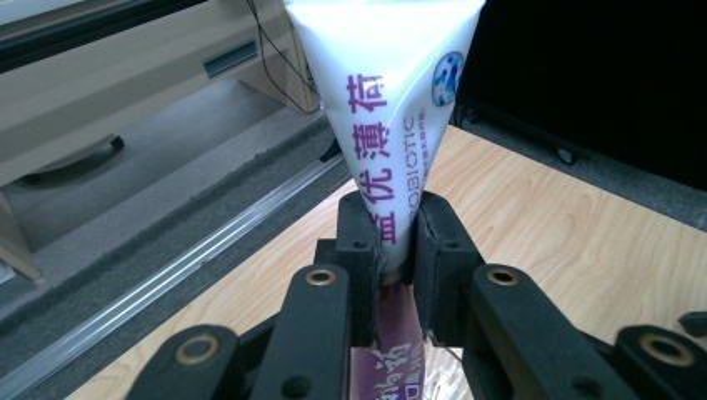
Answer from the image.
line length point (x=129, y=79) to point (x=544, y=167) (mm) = 1157
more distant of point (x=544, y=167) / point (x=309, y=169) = point (x=309, y=169)
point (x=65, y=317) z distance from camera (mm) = 1049
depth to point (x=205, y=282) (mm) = 1103
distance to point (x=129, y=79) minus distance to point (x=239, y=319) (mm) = 723
